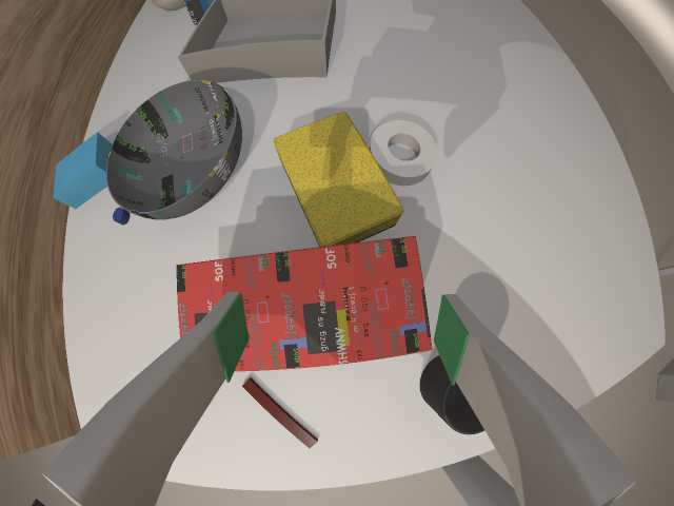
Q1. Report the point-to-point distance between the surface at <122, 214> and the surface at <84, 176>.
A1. 8 cm

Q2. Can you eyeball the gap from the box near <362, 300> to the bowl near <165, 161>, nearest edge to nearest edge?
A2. 6 cm

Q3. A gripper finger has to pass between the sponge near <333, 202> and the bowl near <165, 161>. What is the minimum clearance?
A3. 3 cm

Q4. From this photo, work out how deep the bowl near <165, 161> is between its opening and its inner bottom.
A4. 6 cm

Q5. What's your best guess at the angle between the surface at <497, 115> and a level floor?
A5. 0 degrees

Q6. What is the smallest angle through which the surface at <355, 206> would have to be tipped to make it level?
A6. 0 degrees

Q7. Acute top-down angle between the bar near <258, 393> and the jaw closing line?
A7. 43 degrees

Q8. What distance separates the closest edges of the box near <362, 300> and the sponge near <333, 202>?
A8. 1 cm

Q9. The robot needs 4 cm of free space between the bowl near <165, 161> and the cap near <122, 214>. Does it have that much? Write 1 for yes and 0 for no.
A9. 0

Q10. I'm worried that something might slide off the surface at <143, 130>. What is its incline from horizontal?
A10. 73 degrees

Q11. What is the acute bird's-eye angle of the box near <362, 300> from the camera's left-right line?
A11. 7 degrees

